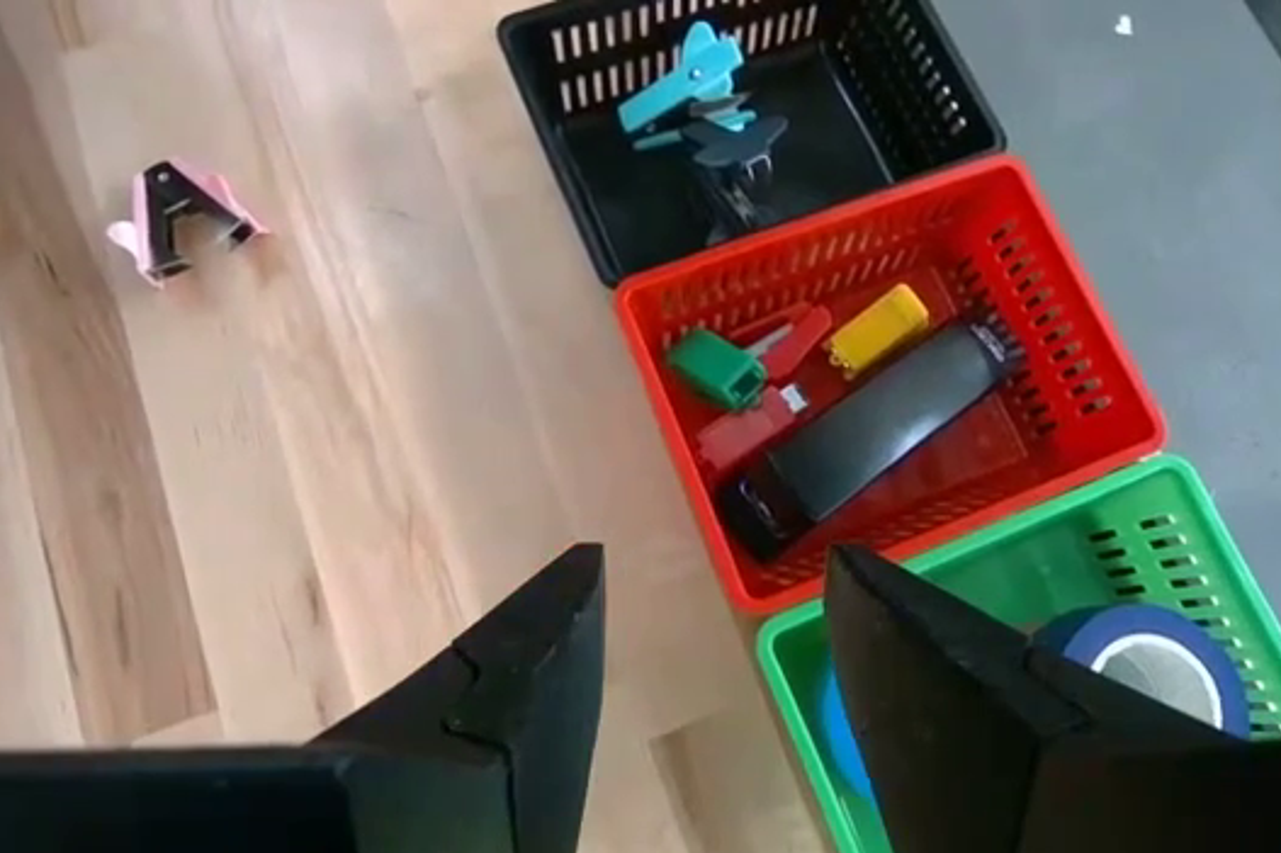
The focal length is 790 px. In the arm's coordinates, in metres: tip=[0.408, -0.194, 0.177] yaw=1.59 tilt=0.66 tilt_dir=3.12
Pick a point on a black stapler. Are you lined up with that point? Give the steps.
Black stapler: pixel (868, 438)
Where the gripper would land if lowered vertically: (665, 641)
Offset right in the image ≈ 0.061 m
Offset up in the image ≈ 0.059 m
Image right, in the arm's axes = (cos(yaw), sin(yaw)) = (cos(1.59), sin(1.59)) = (-0.019, 1.000)
Image up, in the arm's axes = (-sin(yaw), cos(yaw)) = (-1.000, -0.019)
Move = offset right × image right + offset up × image up = 0.061 × (-0.019, 1.000) + 0.059 × (-1.000, -0.019) = (-0.060, 0.060) m
Goal = tip + move = (0.408, -0.194) + (-0.060, 0.060) = (0.348, -0.134) m
Length of the move = √((-0.060)² + 0.060²) = 0.085 m
Lined up (within 0.02 m)? 0.085 ≥ 0.02, so no
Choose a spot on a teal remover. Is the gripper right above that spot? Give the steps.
Teal remover: pixel (686, 76)
Where the gripper would land if lowered vertically: (665, 641)
Offset right in the image ≈ 0.006 m
Offset up in the image ≈ 0.202 m
Image right, in the arm's axes = (cos(yaw), sin(yaw)) = (cos(1.59), sin(1.59)) = (-0.019, 1.000)
Image up, in the arm's axes = (-sin(yaw), cos(yaw)) = (-1.000, -0.019)
Move = offset right × image right + offset up × image up = 0.006 × (-0.019, 1.000) + 0.202 × (-1.000, -0.019) = (-0.202, 0.002) m
Goal = tip + move = (0.408, -0.194) + (-0.202, 0.002) = (0.206, -0.192) m
Length of the move = √((-0.202)² + 0.002²) = 0.202 m
Lined up (within 0.02 m)? 0.202 ≥ 0.02, so no
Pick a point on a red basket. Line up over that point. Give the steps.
Red basket: pixel (1075, 302)
Where the gripper would land if lowered vertically: (665, 641)
Offset right in the image ≈ 0.136 m
Offset up in the image ≈ 0.108 m
Image right, in the arm's axes = (cos(yaw), sin(yaw)) = (cos(1.59), sin(1.59)) = (-0.019, 1.000)
Image up, in the arm's axes = (-sin(yaw), cos(yaw)) = (-1.000, -0.019)
Move = offset right × image right + offset up × image up = 0.136 × (-0.019, 1.000) + 0.108 × (-1.000, -0.019) = (-0.111, 0.134) m
Goal = tip + move = (0.408, -0.194) + (-0.111, 0.134) = (0.297, -0.060) m
Length of the move = √((-0.111)² + 0.134²) = 0.174 m
Lined up already (within 0.02 m)? 0.174 ≥ 0.02, so no
